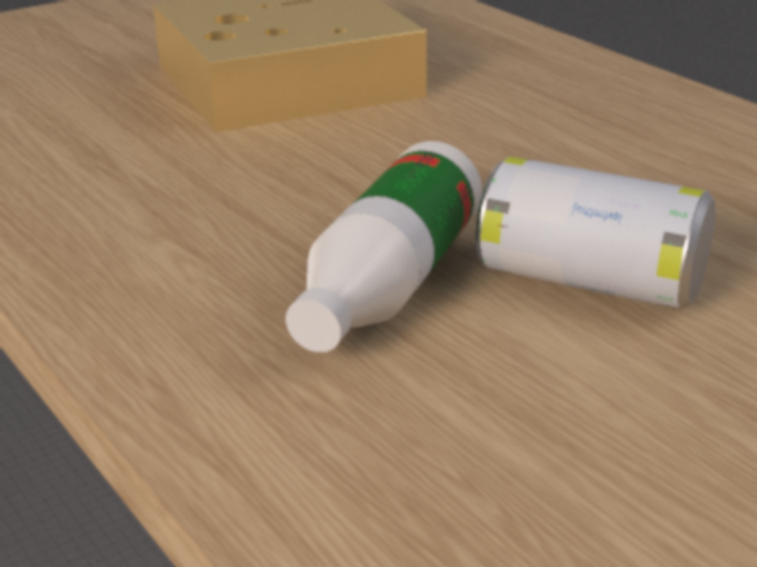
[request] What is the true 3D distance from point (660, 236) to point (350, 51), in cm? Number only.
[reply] 36.3
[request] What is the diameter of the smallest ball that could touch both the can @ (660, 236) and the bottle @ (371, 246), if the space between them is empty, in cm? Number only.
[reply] 1.6
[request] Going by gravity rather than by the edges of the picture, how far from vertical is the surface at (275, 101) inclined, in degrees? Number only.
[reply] 0
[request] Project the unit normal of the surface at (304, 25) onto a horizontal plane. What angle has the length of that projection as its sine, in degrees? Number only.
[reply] 0
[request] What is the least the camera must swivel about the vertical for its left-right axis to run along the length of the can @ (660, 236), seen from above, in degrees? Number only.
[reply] 26
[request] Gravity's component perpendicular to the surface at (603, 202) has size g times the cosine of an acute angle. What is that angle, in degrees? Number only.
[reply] 33
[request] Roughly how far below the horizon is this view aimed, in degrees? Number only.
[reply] 30
